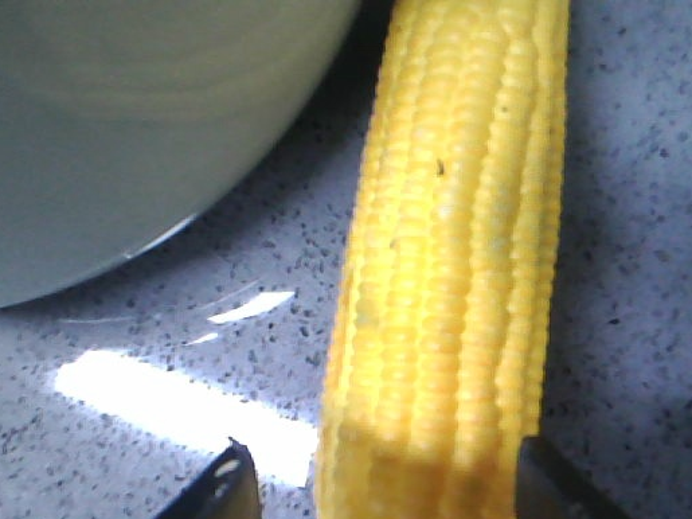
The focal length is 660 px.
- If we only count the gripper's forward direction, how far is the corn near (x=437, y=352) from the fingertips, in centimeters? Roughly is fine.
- 2 centimeters
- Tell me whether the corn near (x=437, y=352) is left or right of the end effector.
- right
